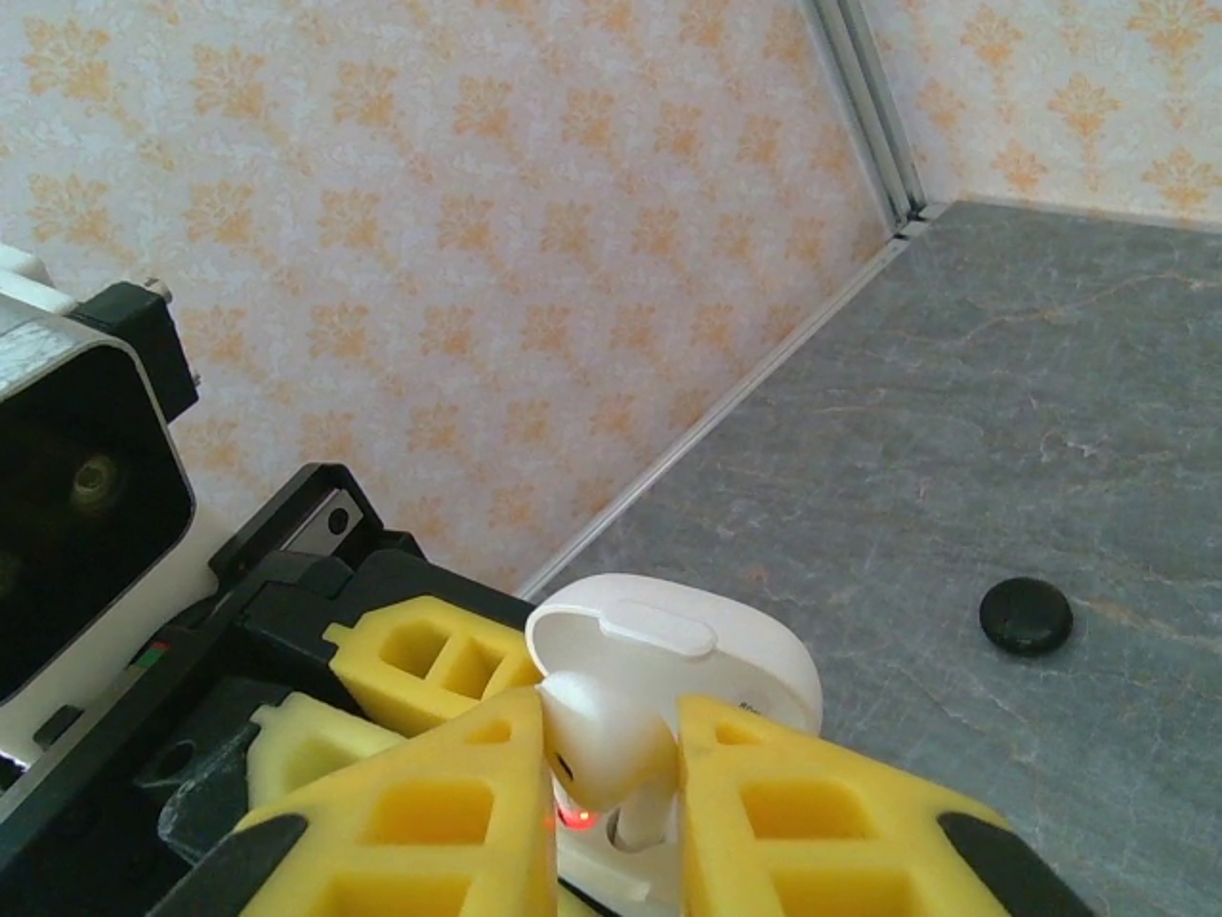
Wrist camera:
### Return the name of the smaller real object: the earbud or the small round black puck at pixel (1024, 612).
earbud

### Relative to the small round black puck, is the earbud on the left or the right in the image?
left

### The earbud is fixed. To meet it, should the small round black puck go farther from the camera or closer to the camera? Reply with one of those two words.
closer

